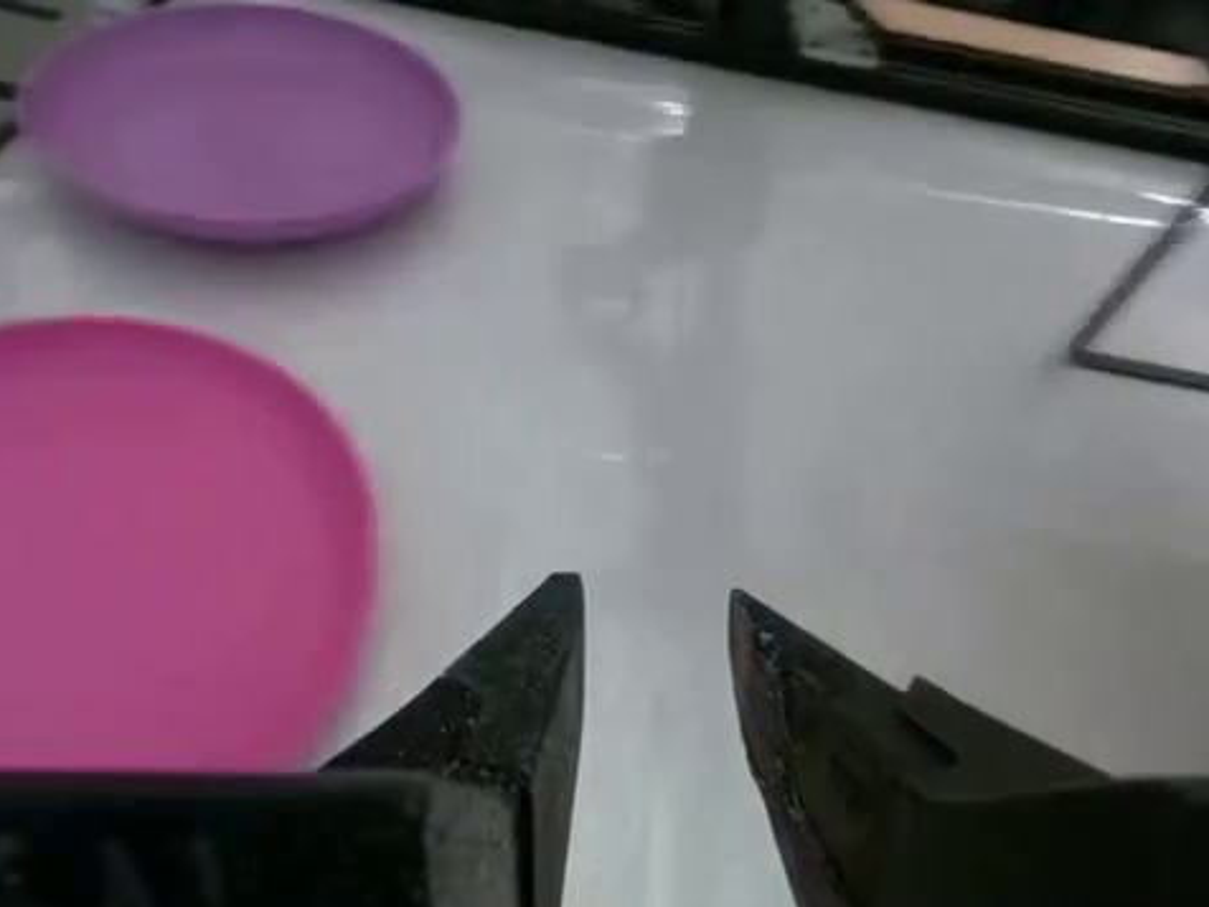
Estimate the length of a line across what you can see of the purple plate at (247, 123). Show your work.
Physical span ≈ 19.0 cm
Edges: (19, 124), (458, 124)
Span in pixels = 458 - 19 = 439 px
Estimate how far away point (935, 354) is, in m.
0.369
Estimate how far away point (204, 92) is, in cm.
41.3
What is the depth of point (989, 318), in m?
0.387
